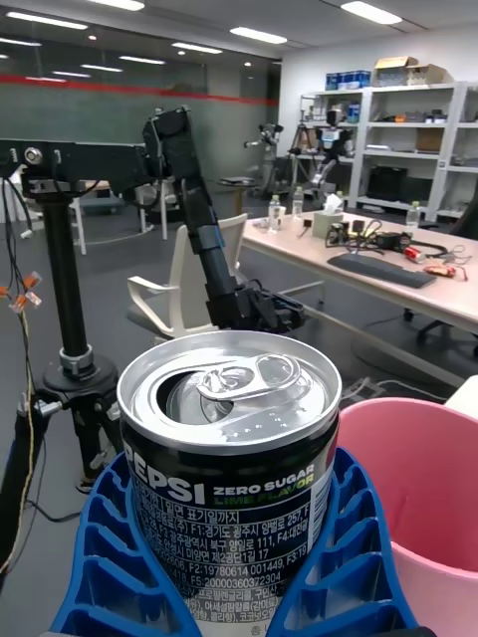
the surface at [17, 106] depth from viewpoint - 18.8 ft.
the surface at [220, 81] distance to camera - 22.7 ft.
depth of the surface at [368, 101] - 20.9 ft.
the surface at [368, 373] distance from the surface at [368, 101] - 19.0 ft.
